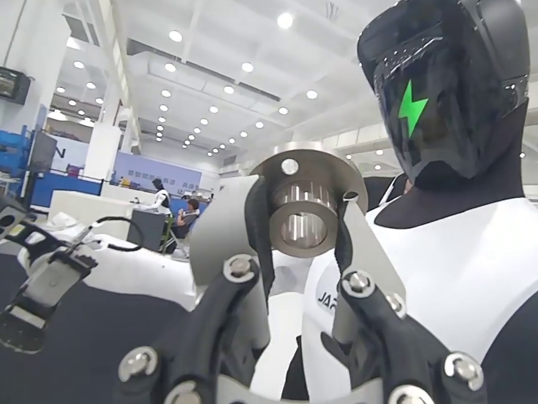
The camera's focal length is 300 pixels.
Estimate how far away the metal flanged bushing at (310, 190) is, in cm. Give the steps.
Physical span ≈ 5.0 cm
Opposite edges: (297, 142), (328, 250)
Span in the image = √((328 - 297)² + (250 - 142)²) = 112 px
Depth = focal length · physical span / span in the image = 300 · 5.0 / 112 = 13.4 cm
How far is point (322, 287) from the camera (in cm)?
33.6
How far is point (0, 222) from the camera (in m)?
0.33
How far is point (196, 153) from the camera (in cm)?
841.4
